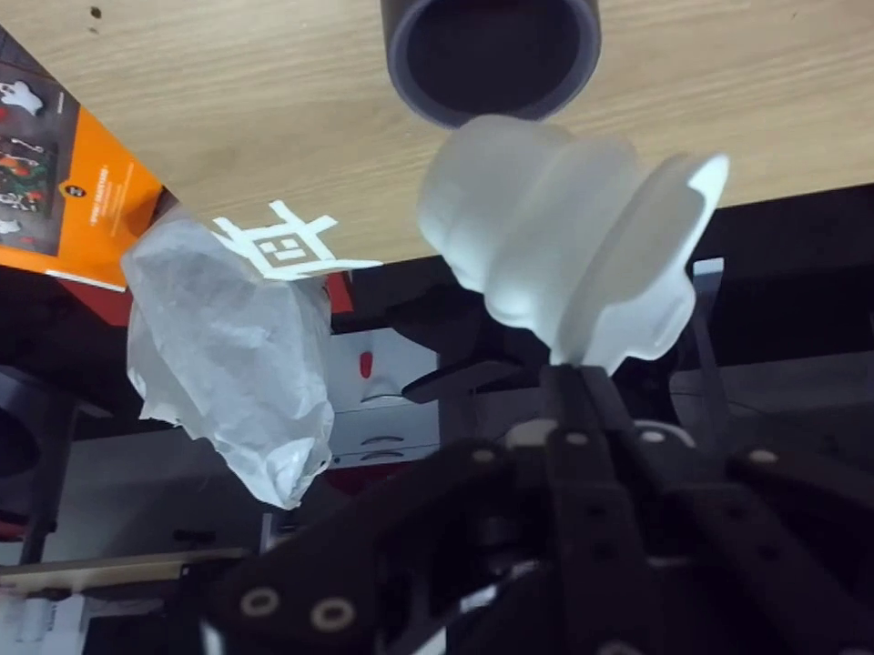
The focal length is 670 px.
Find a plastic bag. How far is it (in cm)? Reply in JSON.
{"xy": [227, 328], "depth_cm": 69.5}
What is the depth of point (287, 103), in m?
0.40
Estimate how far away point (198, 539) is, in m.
2.70
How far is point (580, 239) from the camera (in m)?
0.16
